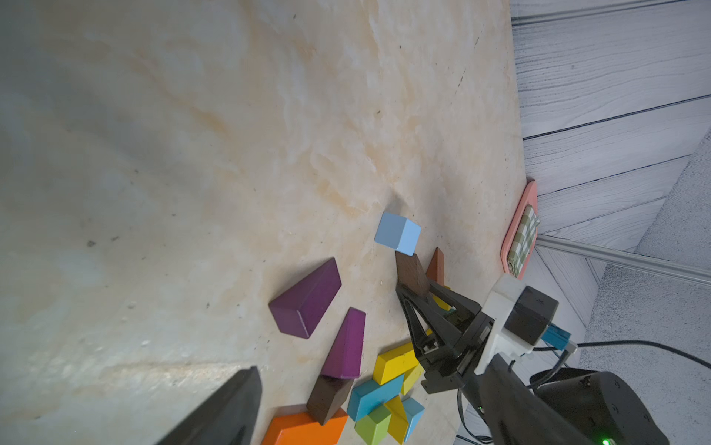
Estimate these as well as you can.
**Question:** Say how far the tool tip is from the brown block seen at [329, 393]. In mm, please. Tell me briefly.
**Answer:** It measures 156 mm.

